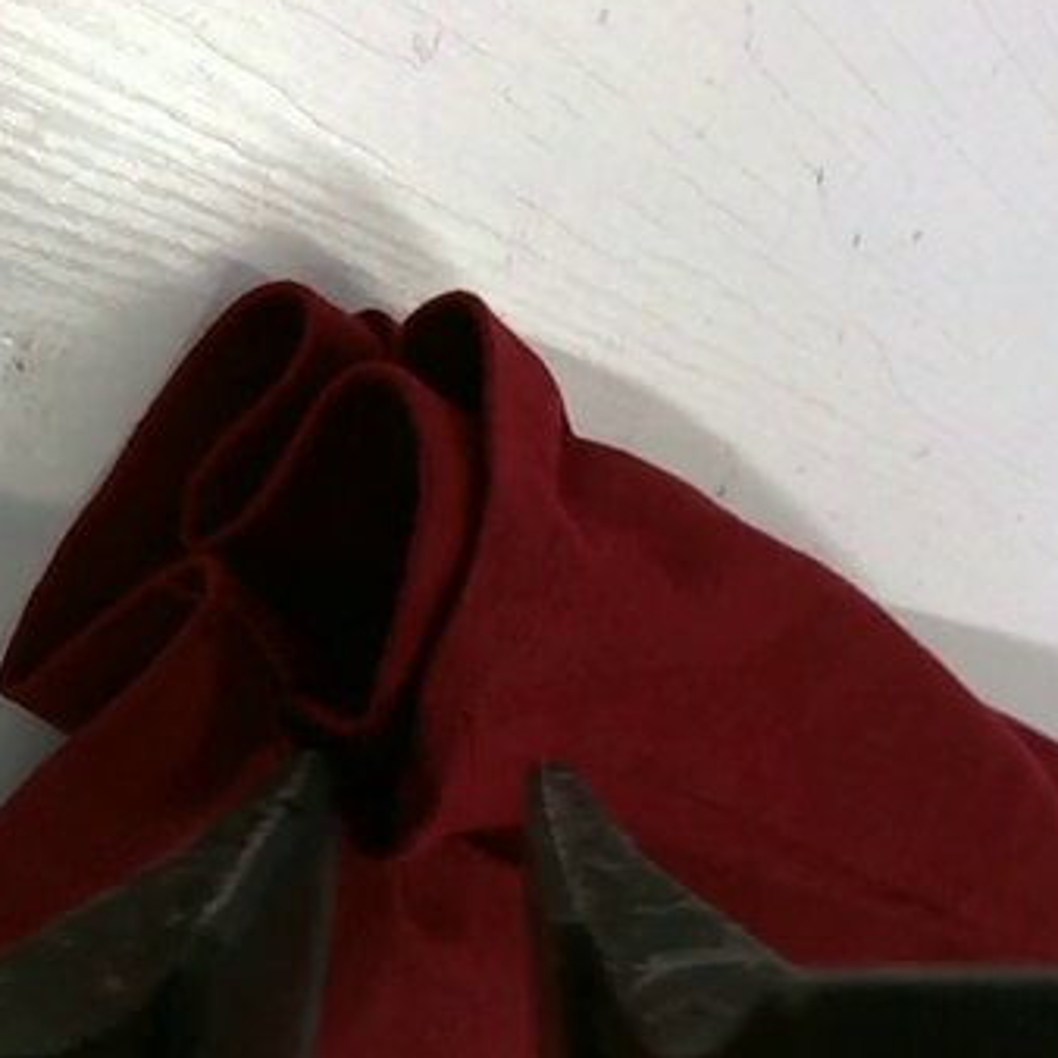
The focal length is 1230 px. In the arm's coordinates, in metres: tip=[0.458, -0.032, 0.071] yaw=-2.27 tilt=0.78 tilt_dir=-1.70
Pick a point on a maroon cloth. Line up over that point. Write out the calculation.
Maroon cloth: at (355, 543)
Spot straight below the gripper: (397, 766)
Gap right in the image: about 0.006 m (measured in the arm's xy plane; from this camera angle, the point appears left of the landing spot)
Gap up in the image: about 0.022 m
Image right, in the arm's axes = (cos(yaw), sin(yaw)) = (cos(-2.27), sin(-2.27)) = (-0.644, -0.765)
Image up, in the arm's axes = (-sin(yaw), cos(yaw)) = (0.765, -0.644)
Move = gap right * image right + gap up * image up = 0.006 * (-0.644, -0.765) + 0.022 * (0.765, -0.644) = (0.013, -0.019) m
Target = tip + move = (0.458, -0.032) + (0.013, -0.019) = (0.471, -0.051) m
Length of the move = sqrt(0.013^2 + (-0.019)^2) = 0.023 m
Lined up to begin with (within 0.02 m)? 0.023 >= 0.02, so no
